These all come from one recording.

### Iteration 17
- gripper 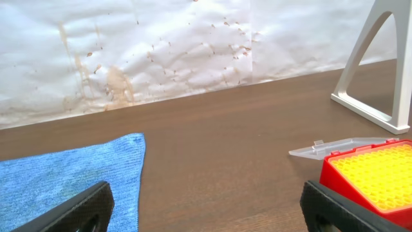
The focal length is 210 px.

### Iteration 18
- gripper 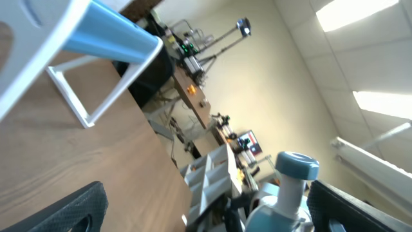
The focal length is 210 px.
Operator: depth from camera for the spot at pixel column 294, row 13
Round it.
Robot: 3.61m
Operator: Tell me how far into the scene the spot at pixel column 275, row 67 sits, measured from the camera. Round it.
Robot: 4.04m
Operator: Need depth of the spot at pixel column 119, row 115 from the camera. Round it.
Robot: 0.72m
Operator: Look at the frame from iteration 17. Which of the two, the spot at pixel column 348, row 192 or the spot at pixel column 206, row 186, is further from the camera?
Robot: the spot at pixel column 206, row 186
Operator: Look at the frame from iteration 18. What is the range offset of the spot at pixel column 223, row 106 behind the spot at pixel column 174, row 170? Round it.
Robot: 3.19m
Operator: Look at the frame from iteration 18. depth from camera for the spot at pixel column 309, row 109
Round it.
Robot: 4.16m
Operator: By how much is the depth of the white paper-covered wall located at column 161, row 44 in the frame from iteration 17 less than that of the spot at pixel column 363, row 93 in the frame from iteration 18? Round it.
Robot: 2.52m
